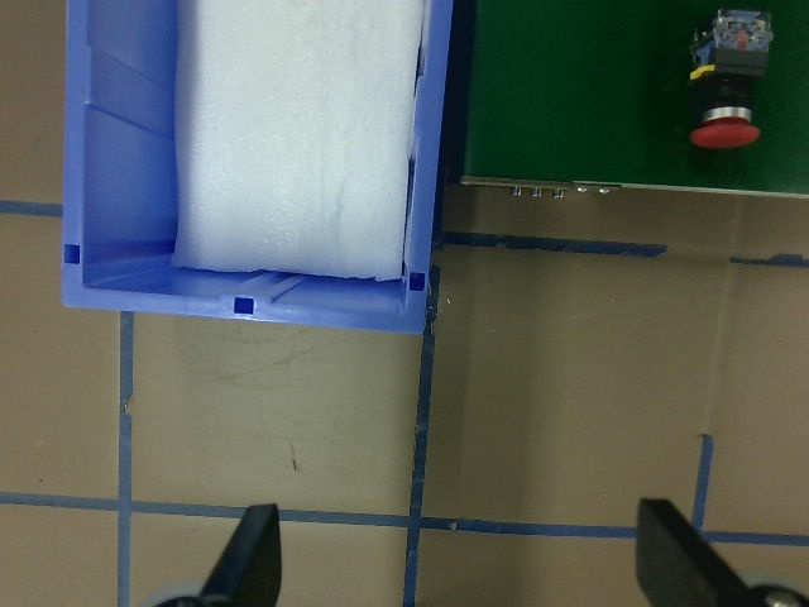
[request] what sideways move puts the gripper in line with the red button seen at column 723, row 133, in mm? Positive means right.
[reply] +184
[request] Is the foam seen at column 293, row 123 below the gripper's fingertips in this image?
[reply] no
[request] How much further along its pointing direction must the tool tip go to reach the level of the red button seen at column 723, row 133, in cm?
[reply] 22.6
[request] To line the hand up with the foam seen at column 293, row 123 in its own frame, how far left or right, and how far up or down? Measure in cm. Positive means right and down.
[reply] (-9.6, -15.7)
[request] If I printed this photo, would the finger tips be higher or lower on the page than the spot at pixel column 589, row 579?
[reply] higher
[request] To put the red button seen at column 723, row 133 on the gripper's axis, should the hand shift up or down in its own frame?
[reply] up
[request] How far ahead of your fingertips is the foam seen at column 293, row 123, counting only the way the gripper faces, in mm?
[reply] 275
